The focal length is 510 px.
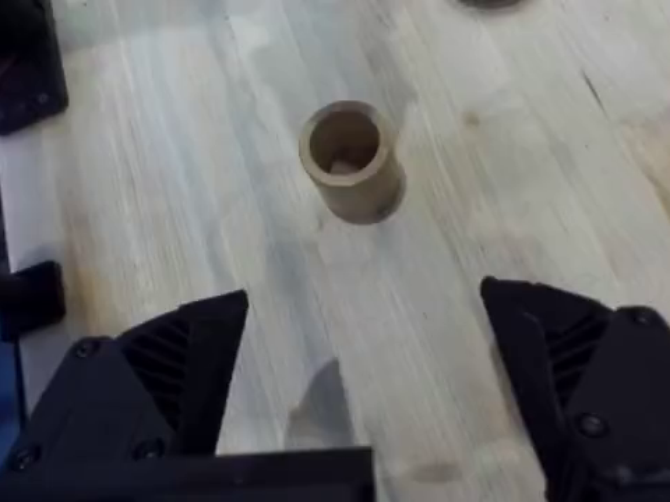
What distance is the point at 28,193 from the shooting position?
420 millimetres

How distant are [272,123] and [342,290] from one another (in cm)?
14.3

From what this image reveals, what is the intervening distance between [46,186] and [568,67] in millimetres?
408

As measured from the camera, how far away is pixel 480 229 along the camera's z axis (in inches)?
13.19

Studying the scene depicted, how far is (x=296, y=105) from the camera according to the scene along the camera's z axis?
39.1 cm

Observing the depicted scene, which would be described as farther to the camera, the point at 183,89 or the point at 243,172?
the point at 183,89

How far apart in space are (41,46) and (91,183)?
132 millimetres

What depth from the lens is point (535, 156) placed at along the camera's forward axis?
1.117 feet

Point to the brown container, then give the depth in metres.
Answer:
[348,158], 0.358 metres

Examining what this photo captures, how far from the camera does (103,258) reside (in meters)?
0.389

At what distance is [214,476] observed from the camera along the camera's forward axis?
100 millimetres

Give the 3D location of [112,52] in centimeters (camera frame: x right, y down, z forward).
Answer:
(-18.9, -17.0, 44.2)

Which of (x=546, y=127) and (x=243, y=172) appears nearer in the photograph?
(x=546, y=127)

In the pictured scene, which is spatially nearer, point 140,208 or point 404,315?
point 404,315

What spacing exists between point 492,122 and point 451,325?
0.483 feet

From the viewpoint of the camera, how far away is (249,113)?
398 mm

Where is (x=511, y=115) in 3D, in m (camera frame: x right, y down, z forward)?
(0.124, -0.096, 0.352)

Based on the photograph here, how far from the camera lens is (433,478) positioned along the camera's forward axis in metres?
0.301
